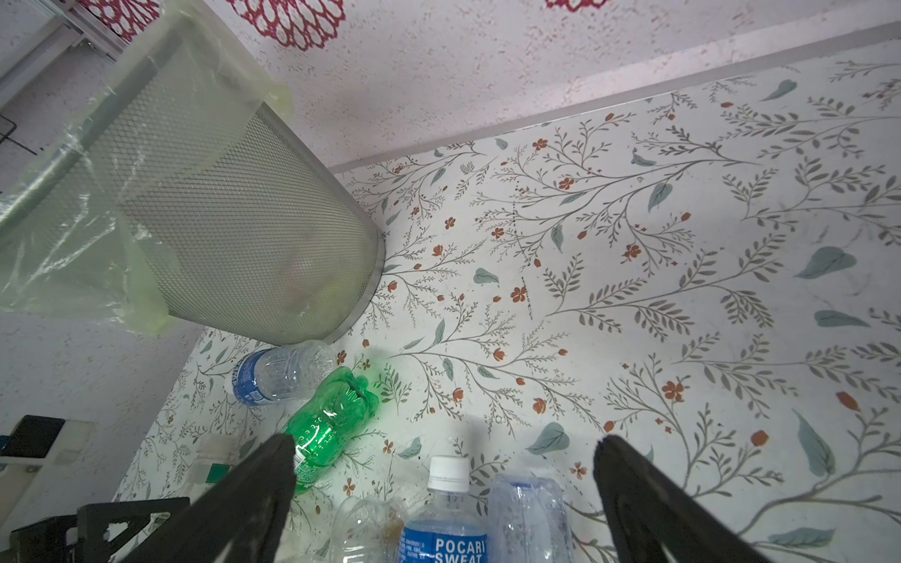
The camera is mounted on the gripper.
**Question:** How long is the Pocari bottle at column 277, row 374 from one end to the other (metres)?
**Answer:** 0.125 m.

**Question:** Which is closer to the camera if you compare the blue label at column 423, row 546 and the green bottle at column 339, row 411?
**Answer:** The blue label.

